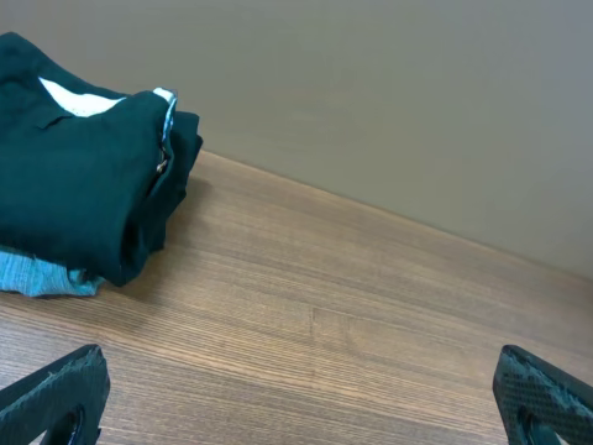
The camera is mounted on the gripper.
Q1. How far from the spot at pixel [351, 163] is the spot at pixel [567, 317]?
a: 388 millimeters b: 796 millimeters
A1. a

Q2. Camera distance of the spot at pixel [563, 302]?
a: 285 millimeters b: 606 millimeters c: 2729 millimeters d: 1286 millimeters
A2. b

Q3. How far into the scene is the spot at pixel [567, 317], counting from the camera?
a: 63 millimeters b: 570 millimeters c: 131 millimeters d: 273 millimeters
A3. b

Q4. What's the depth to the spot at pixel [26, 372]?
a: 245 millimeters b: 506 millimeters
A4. a

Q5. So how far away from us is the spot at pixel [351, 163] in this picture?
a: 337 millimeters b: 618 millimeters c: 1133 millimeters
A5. b

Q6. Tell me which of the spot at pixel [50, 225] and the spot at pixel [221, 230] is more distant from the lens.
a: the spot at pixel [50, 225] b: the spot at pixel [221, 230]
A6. b

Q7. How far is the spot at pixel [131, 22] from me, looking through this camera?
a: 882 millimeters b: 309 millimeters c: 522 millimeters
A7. c

